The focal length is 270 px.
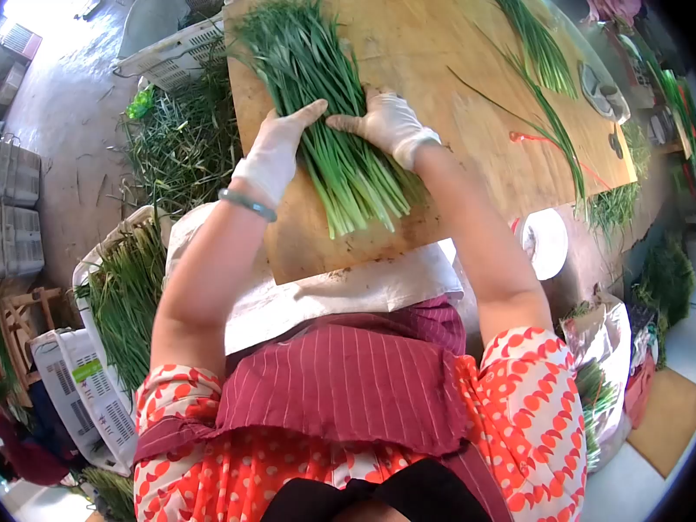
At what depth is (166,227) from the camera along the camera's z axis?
0.487 meters

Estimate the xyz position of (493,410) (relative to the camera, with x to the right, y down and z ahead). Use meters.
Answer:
(0.109, 0.109, 0.153)

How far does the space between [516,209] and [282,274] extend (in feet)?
1.178

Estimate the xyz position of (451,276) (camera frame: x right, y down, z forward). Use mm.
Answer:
(145, 21, 357)

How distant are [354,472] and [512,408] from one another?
119mm

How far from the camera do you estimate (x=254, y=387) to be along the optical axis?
163 millimetres

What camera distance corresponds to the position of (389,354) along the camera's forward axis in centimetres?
21.8

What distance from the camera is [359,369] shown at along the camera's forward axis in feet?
0.665

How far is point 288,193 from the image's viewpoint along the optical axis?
0.341 meters

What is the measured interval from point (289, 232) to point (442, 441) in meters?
0.294

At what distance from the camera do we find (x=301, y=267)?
0.346 meters

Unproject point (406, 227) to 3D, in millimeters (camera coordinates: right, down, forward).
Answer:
(78, -44, 346)

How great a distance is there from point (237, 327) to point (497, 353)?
13.26 inches

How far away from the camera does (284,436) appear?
0.521 ft

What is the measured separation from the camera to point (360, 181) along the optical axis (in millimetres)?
303

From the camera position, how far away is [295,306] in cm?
34.6

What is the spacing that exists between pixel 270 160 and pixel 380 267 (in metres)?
0.204
